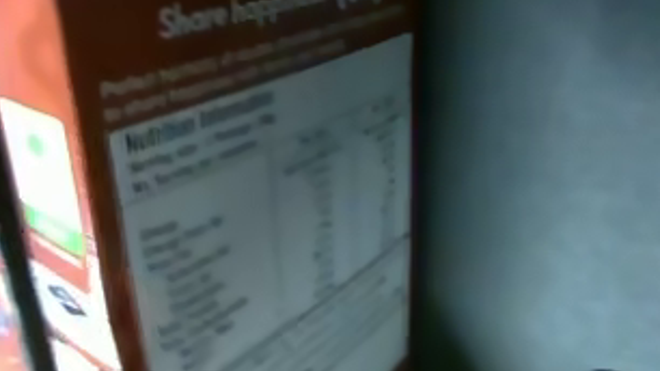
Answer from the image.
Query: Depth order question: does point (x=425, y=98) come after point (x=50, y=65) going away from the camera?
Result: Yes.
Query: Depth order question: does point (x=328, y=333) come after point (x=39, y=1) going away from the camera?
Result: Yes.
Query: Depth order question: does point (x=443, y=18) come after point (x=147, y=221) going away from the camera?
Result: Yes.
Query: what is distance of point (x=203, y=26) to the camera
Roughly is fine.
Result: 93 mm.
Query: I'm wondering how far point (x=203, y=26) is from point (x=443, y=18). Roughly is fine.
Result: 59 mm.
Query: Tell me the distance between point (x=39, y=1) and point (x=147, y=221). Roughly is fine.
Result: 31 mm.
